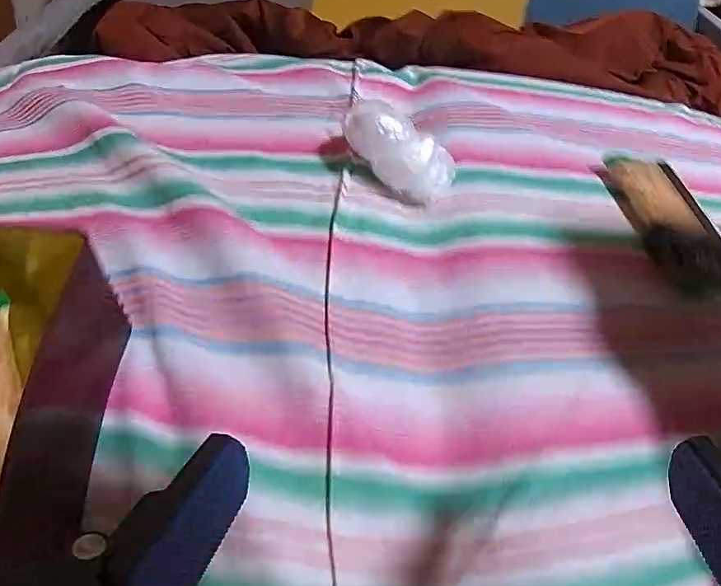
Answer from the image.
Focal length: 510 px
Check: the spot at pixel (317, 553) nearer than 10 cm to camera? Answer yes or no.
Answer:
No.
How far does the spot at pixel (625, 243) sit from the spot at pixel (317, 553)? Roughly is fine.
Answer:
They're about 22 cm apart.
Using depth, how far is the spot at pixel (708, 186) from the spot at pixel (340, 263)? Roughly is fine.
Answer:
roughly 28 cm
Give the range difference of the spot at pixel (74, 84) relative to the spot at pixel (625, 243). Roughly is fine.
Answer:
I'd say 8 cm.
Is the spot at pixel (708, 186) nearer to the camera than the spot at pixel (340, 263), or the other way round?
Answer:
That would be the spot at pixel (340, 263).
Need the camera-distance difference: the spot at pixel (407, 189) minus the spot at pixel (142, 320). Roughly is fine.
Answer:
The spot at pixel (407, 189) sits 5 cm further back.
Distance, the spot at pixel (74, 84) to the spot at pixel (407, 189)? Roughly is fine.
Answer:
I get 29 cm.
